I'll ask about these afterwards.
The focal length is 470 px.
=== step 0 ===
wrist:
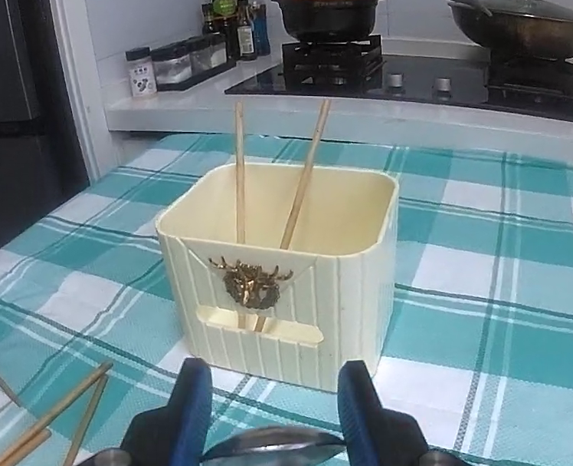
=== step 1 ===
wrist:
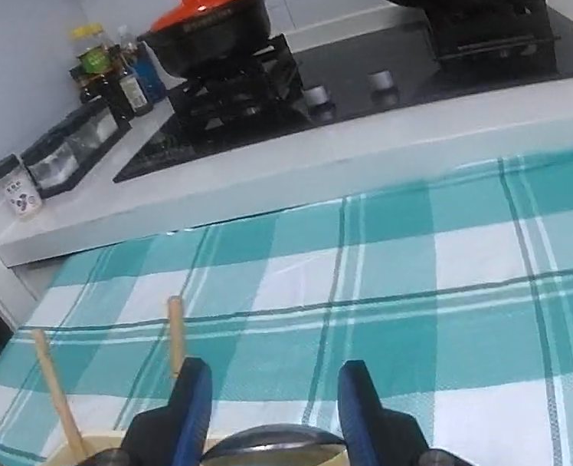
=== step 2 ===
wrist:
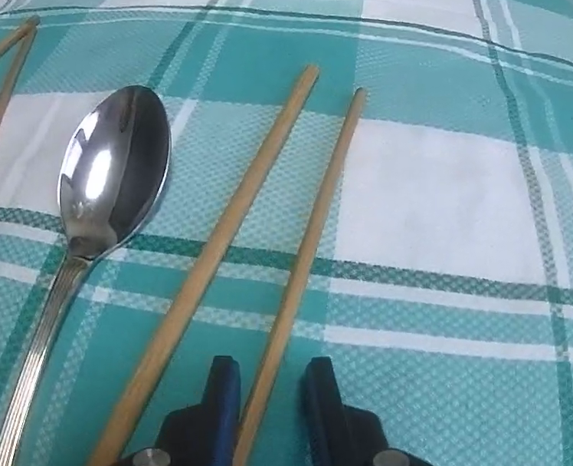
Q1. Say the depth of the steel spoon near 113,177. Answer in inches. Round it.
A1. 6 inches

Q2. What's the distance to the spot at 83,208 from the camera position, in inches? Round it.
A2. 6 inches

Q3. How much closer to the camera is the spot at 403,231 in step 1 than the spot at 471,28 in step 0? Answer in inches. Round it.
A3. 14 inches

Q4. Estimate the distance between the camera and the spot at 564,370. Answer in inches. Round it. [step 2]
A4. 5 inches

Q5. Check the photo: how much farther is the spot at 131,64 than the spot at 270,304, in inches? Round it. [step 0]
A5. 24 inches

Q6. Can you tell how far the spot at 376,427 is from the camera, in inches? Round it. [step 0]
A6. 4 inches

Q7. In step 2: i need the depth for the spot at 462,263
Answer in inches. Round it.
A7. 6 inches

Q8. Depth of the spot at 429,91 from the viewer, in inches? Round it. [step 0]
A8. 32 inches

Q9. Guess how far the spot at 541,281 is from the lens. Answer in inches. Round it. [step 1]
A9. 13 inches

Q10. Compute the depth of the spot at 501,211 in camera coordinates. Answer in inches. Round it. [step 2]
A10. 6 inches

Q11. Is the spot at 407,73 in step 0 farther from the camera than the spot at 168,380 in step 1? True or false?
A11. true

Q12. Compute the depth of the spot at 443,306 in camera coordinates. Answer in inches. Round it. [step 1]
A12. 14 inches

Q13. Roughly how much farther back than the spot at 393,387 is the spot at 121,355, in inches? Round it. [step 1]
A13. 5 inches

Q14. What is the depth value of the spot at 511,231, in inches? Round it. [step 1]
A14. 15 inches

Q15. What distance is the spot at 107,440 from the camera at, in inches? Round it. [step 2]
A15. 4 inches

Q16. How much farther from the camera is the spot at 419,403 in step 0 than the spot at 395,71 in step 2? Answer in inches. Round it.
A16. 4 inches

